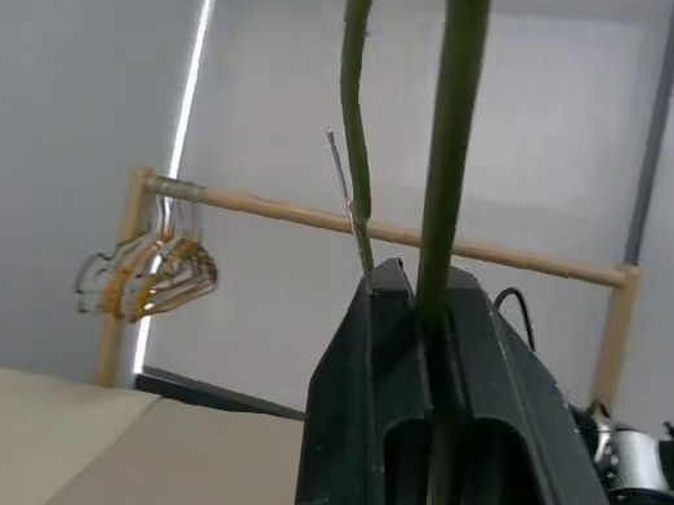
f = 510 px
What depth would a depth sensor at the camera report for the point at [625, 108]? Tell me briefly. 41.8 inches or so.
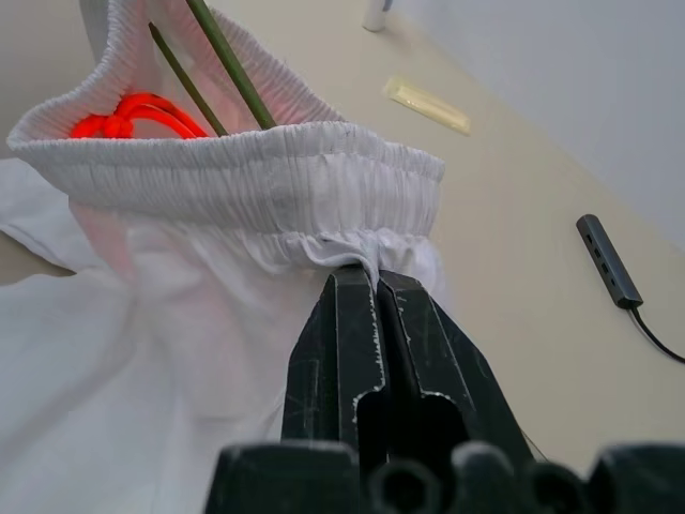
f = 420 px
What depth would a depth sensor at the camera report for the point at [502, 102]? Tell me briefly. 23.7 inches or so.
